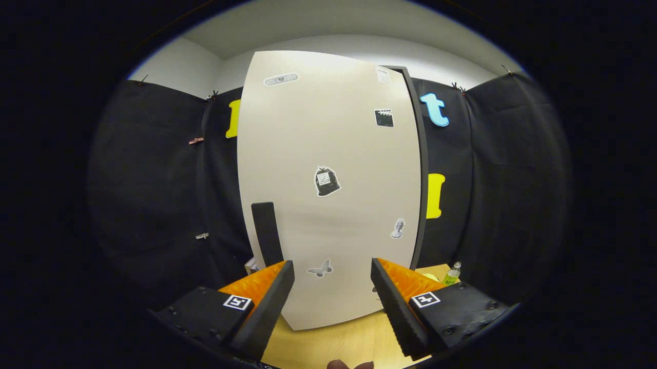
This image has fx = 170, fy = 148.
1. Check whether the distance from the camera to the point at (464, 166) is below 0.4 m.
no
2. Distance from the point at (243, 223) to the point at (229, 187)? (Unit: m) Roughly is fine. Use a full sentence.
The point at (243, 223) lies at a distance from the point at (229, 187) of about 0.25 m.
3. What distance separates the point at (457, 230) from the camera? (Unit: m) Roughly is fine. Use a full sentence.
From where the picture was taken, the point at (457, 230) is about 0.88 m away.
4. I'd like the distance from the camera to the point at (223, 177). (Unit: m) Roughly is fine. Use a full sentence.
Relative to the camera, the point at (223, 177) sits at a depth of 0.81 m.
